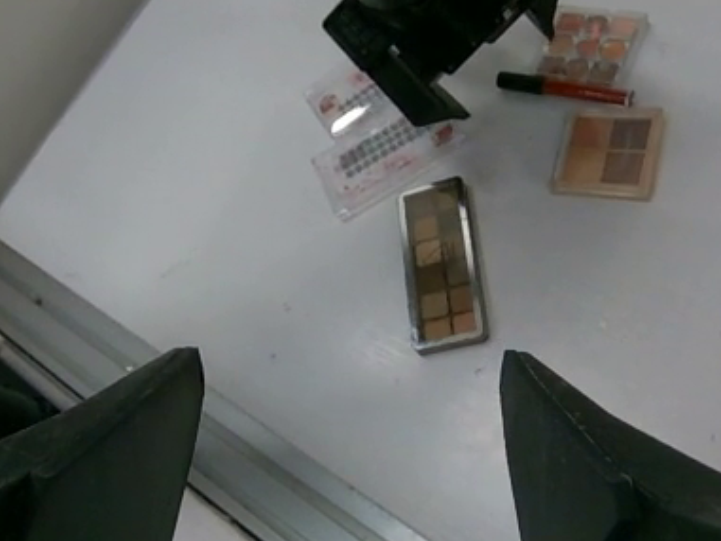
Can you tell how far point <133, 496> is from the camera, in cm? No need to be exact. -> It's 11 centimeters away.
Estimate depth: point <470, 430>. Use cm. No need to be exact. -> Looks like 48 centimeters.
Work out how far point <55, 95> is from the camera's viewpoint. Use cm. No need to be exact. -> About 84 centimeters.
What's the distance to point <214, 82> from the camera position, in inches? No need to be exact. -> It's roughly 28 inches from the lens.
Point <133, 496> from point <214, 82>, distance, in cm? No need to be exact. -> Best guess: 66 centimeters.
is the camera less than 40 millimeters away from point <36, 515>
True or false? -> false
